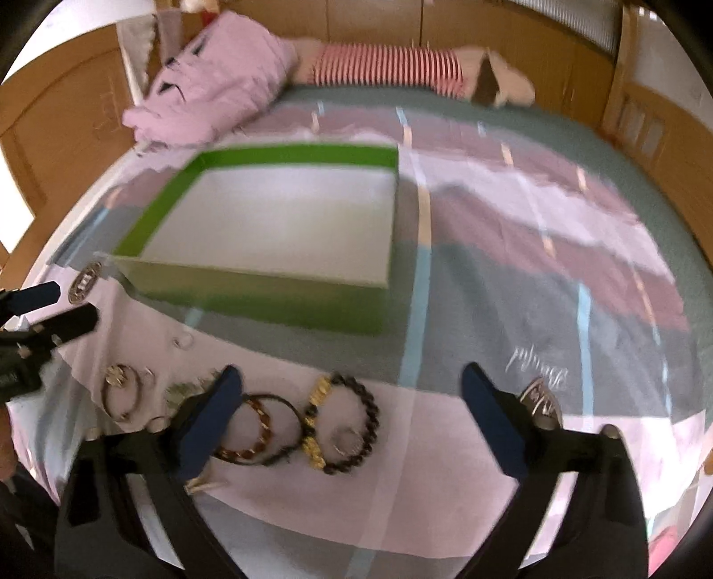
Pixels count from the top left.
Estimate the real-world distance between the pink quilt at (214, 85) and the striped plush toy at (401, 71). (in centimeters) 61 cm
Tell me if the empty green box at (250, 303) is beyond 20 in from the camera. no
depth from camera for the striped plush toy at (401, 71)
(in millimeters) 705 mm
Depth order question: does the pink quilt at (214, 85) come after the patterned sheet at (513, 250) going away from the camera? yes
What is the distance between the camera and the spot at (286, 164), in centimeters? 32 cm
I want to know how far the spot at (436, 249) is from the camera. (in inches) 11 in
